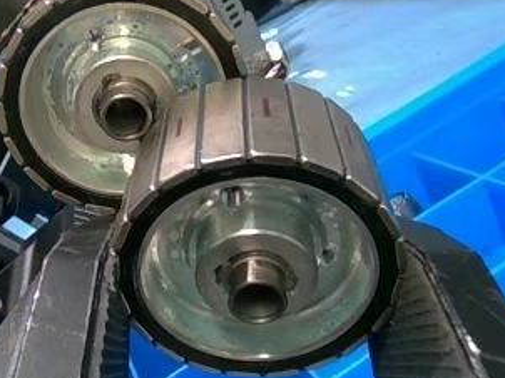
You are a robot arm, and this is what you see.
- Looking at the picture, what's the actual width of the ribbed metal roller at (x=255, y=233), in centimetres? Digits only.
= 3.2
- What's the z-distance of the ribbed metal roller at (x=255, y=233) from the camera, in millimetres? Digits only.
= 78
